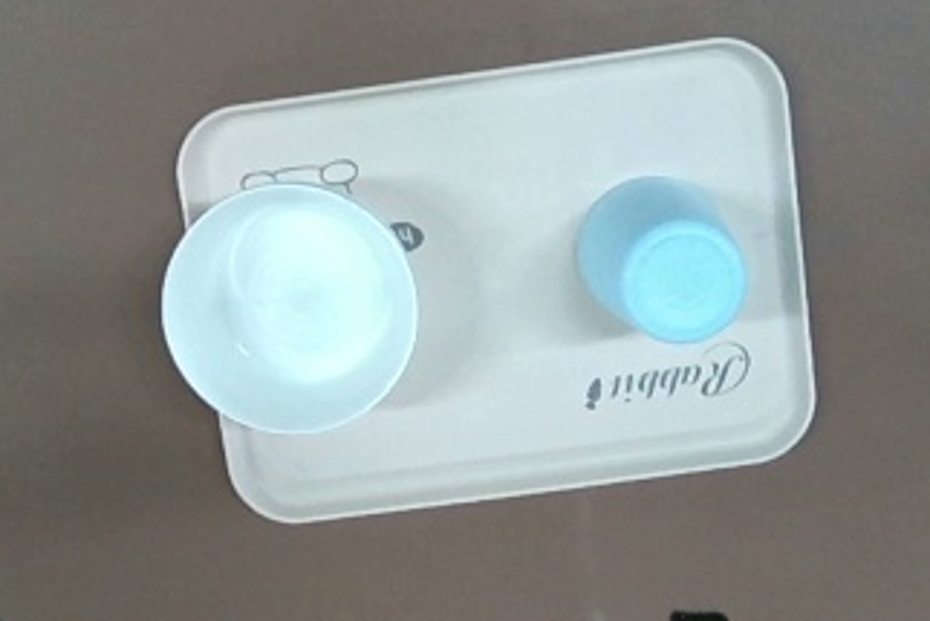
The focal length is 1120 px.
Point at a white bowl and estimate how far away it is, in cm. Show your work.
Location: (293, 290)
Endpoints: (163, 309), (417, 309)
Apparent span = 417 - 163 = 254 px
True span ≈ 12.0 cm
Depth = focal length · true span / apparent span = 1120 · 12.0 / 254 = 52.9 cm
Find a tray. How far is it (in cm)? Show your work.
Location: (524, 397)
Endpoints: (473, 76), (532, 493)
Apparent span = √((532 - 473)² + (493 - 76)²) = 421 px
True span ≈ 22.0 cm
Depth = focal length · true span / apparent span = 1120 · 22.0 / 421 = 58.5 cm
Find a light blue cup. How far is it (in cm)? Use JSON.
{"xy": [657, 252], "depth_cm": 48.1}
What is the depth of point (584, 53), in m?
0.558
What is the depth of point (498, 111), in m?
0.562
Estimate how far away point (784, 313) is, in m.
0.574
